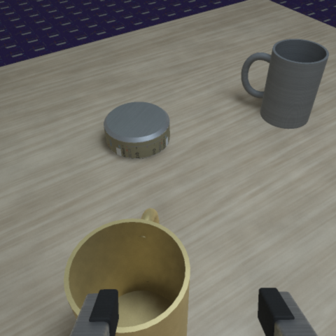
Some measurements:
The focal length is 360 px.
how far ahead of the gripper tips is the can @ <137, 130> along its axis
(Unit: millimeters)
292 mm in the pointing direction.
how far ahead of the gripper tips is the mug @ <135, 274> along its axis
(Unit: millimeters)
132 mm in the pointing direction.
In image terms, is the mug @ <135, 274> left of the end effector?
Yes
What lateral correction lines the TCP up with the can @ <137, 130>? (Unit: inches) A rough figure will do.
2 in left.
